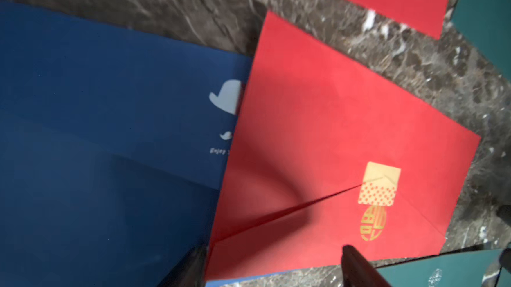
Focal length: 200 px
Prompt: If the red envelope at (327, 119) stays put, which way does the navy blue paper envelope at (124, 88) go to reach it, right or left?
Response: right

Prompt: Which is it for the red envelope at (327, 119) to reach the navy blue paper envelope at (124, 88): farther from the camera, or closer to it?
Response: closer

